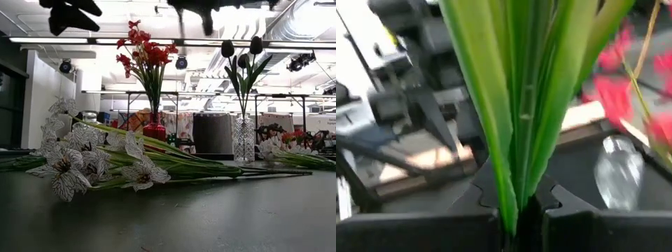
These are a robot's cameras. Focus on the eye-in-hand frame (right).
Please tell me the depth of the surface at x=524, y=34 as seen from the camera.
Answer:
63 mm
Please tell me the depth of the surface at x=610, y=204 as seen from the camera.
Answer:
444 mm
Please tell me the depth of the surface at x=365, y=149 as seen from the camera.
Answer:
566 mm
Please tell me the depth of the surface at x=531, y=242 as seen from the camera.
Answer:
72 mm
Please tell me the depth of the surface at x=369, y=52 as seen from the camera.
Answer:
2941 mm
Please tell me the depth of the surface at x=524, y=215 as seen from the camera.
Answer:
77 mm
